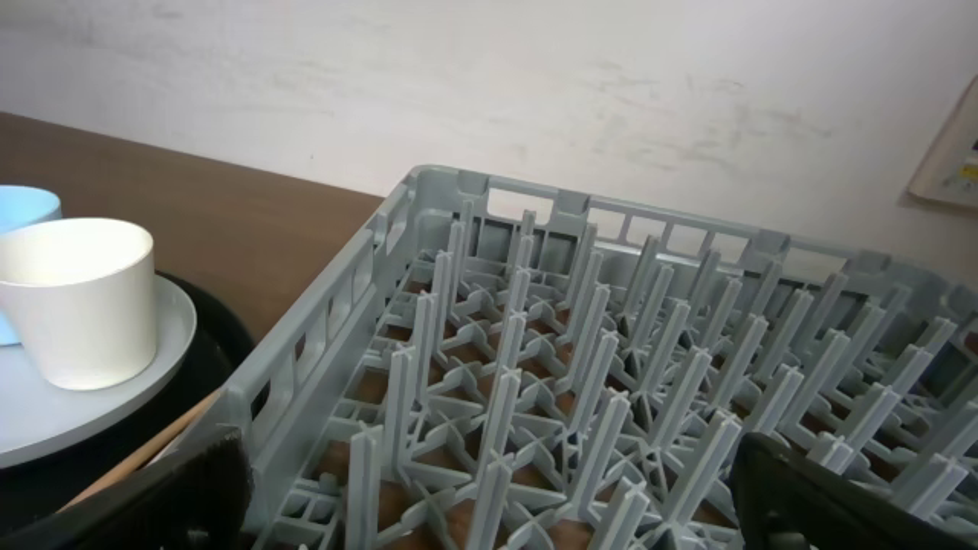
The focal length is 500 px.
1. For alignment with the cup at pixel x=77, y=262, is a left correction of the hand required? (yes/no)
yes
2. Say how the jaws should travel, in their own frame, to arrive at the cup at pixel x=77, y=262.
left 9.9 inches; down 1.9 inches; forward 8.0 inches
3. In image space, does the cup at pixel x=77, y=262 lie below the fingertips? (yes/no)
no
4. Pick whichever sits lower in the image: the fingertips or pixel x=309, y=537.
pixel x=309, y=537
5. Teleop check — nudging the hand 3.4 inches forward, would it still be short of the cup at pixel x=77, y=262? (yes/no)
yes
